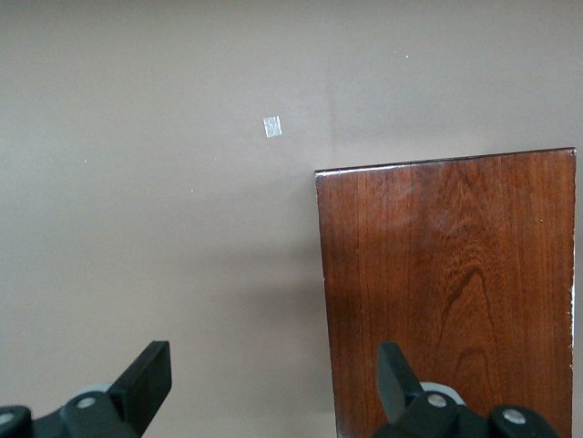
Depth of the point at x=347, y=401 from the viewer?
38.9 centimetres.

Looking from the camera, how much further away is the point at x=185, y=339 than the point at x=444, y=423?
51.8 centimetres.

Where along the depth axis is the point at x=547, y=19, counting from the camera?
51.5 centimetres.

